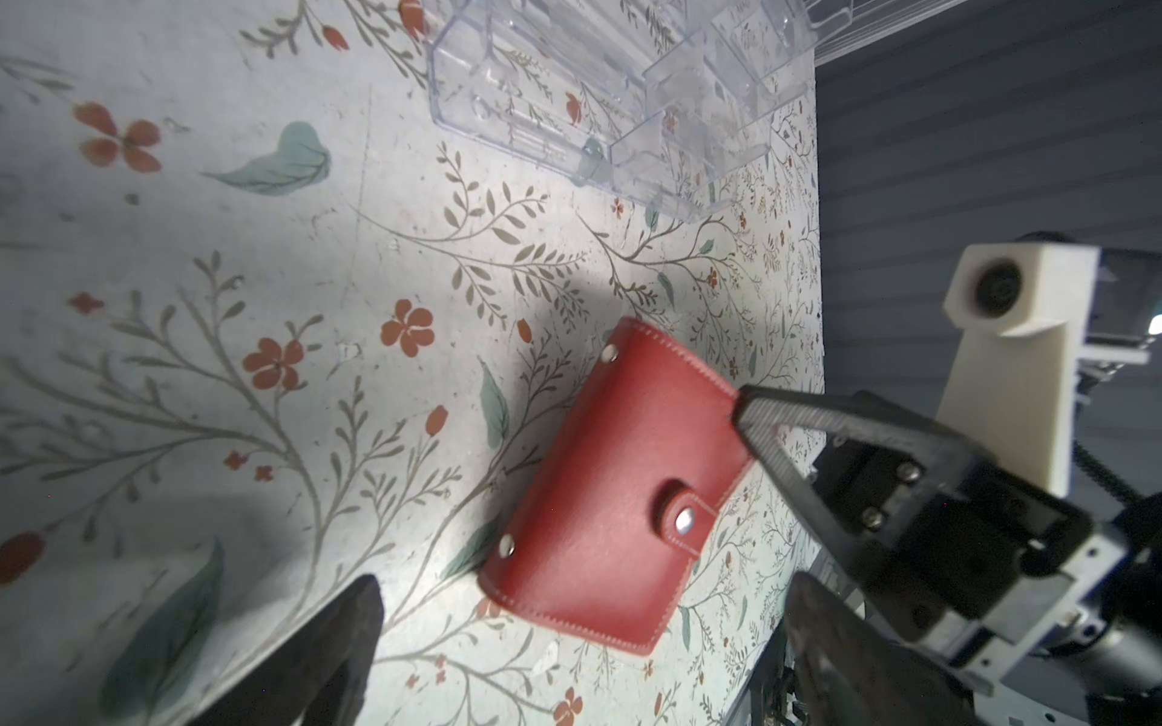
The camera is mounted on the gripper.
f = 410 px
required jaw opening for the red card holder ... 7 cm.
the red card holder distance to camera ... 14 cm.
